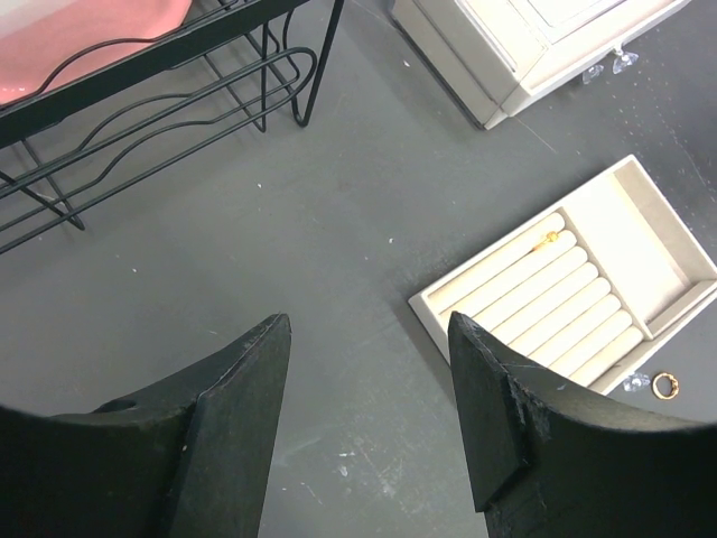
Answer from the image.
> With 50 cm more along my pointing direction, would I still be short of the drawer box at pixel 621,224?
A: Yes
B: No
B
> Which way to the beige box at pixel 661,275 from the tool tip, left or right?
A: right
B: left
A
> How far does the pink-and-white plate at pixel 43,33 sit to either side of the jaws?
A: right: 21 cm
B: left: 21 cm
B
